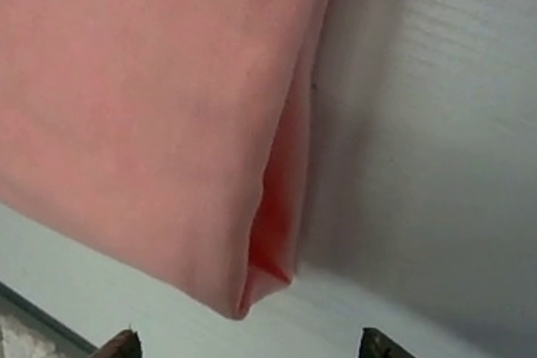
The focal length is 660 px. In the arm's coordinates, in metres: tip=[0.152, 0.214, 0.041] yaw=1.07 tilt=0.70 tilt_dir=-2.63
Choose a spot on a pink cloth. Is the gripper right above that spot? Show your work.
Pink cloth: pixel (74, 19)
Where the gripper would land: (324, 268)
Error right in the picture ≈ -0.050 m
Error up in the picture ≈ 0.062 m
Picture right, in the arm's axes = (cos(yaw), sin(yaw)) = (cos(1.07), sin(1.07)) = (0.480, 0.877)
Picture up, in the arm's axes = (-sin(yaw), cos(yaw)) = (-0.877, 0.480)
Move = error right · picture right + error up · picture up = -0.050 · (0.480, 0.877) + 0.062 · (-0.877, 0.480) = (-0.078, -0.014) m
Goal = tip + move = (0.152, 0.214) + (-0.078, -0.014) = (0.074, 0.200) m
Length of the move = √((-0.078)² + (-0.014)²) = 0.079 m
Lined up (within 0.02 m)? 0.079 ≥ 0.02, so no
